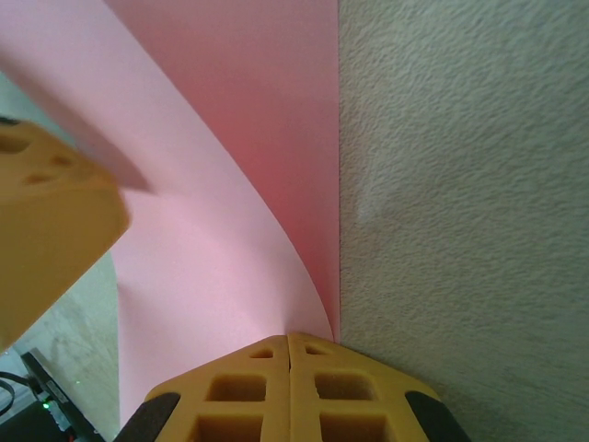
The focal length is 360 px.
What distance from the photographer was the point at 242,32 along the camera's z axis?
62 millimetres

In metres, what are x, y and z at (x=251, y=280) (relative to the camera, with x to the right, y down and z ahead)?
(-0.010, 0.015, 0.091)

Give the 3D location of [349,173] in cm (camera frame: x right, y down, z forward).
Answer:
(1.0, -0.8, 6.1)

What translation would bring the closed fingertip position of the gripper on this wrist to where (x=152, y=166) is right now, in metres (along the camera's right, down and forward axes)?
(-0.038, -0.048, 0.003)

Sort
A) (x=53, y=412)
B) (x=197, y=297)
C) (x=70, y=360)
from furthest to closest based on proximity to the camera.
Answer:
(x=53, y=412), (x=70, y=360), (x=197, y=297)

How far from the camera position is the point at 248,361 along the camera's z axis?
0.075 metres

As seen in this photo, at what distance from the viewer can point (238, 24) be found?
61 mm

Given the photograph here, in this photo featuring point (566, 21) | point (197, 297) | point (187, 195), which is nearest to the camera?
point (566, 21)

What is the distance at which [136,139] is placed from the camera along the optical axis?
0.317ft

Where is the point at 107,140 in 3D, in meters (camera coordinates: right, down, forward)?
(-0.055, -0.023, 0.107)

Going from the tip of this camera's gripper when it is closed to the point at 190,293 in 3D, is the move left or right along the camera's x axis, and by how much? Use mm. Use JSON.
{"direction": "left", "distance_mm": 33}

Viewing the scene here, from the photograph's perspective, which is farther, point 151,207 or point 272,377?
point 151,207

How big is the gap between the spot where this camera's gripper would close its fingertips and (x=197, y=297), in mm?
38

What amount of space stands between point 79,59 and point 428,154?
0.315 ft

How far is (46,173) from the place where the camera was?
0.256 feet

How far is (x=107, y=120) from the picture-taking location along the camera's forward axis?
0.102 meters

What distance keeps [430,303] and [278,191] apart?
0.114 feet

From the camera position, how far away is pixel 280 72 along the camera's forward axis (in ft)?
0.199

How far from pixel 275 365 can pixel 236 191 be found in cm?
3.7

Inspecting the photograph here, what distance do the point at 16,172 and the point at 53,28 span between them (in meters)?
0.049

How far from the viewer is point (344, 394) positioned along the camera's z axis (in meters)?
0.073

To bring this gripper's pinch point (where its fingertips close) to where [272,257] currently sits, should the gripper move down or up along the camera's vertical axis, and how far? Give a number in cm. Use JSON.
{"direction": "up", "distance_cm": 2.5}

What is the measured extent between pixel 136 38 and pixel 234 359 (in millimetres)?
73

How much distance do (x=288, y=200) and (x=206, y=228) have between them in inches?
1.24

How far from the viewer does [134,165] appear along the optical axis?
0.338 ft

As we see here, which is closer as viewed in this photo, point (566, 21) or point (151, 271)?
point (566, 21)

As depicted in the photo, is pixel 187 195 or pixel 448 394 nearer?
pixel 448 394
